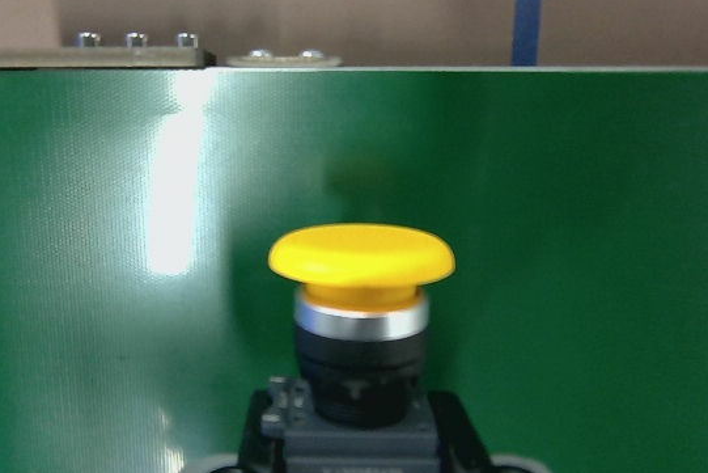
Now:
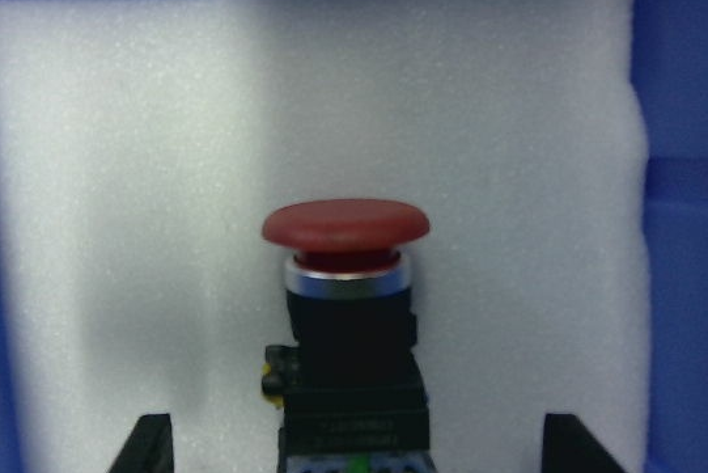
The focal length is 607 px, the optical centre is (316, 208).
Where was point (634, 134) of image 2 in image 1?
out of view
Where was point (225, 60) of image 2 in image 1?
out of view
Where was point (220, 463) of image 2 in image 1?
out of view
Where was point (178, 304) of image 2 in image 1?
out of view
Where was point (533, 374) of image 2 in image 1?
out of view
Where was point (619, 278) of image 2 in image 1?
out of view
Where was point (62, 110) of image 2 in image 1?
out of view
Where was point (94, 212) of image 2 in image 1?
out of view
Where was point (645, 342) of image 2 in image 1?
out of view
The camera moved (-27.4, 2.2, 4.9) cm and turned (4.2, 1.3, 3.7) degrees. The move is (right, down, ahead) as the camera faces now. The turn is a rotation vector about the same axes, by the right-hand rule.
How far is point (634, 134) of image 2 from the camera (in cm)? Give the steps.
In image 1: out of view, so can't triangulate
Depth by eye ≈ 15.8 cm
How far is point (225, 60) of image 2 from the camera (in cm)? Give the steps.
In image 1: out of view, so can't triangulate
Depth by eye ≈ 15.6 cm
